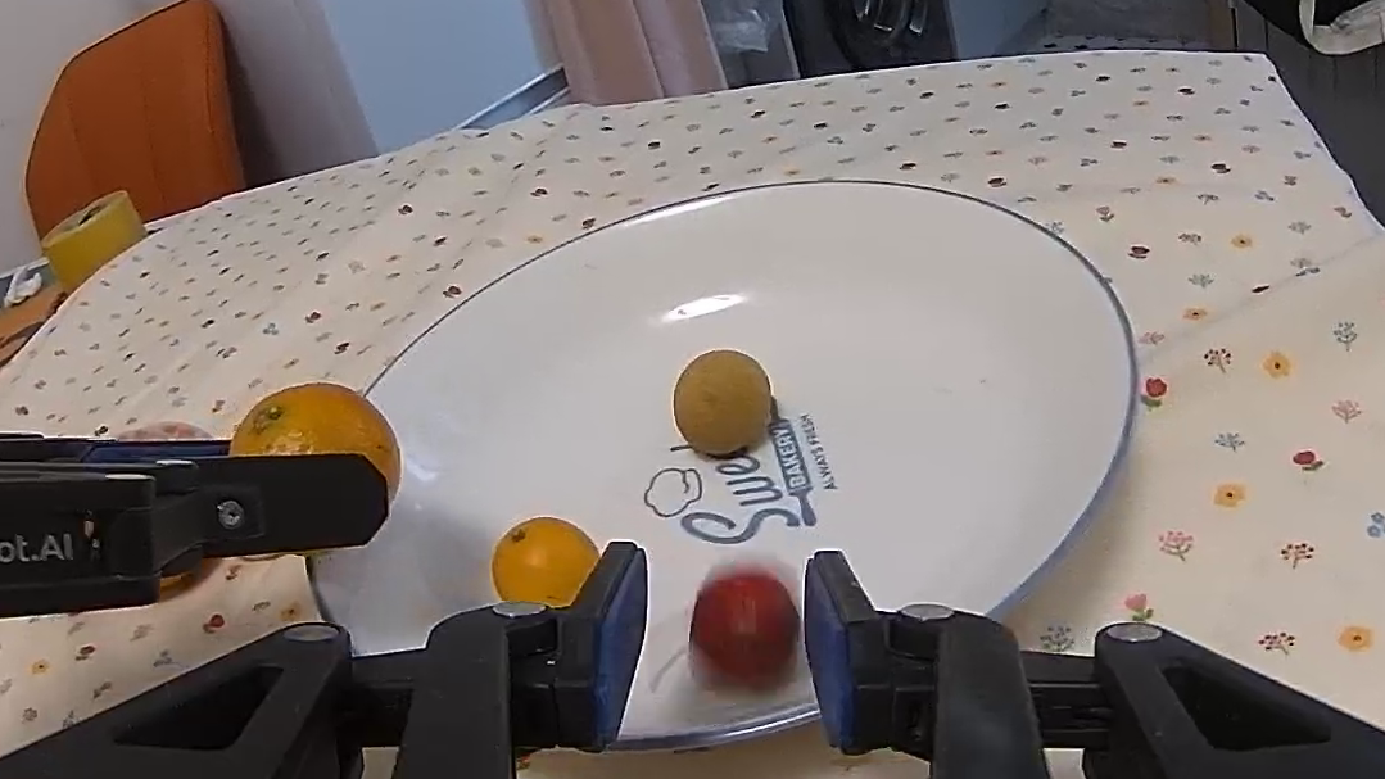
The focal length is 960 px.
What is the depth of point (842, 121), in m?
0.455
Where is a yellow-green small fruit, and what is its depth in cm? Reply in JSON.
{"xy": [727, 392], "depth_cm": 24.9}
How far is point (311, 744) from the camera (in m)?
0.072
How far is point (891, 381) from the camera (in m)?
0.261
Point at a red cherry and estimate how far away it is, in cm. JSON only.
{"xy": [747, 624], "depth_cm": 16.2}
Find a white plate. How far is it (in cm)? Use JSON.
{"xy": [947, 357], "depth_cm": 25.5}
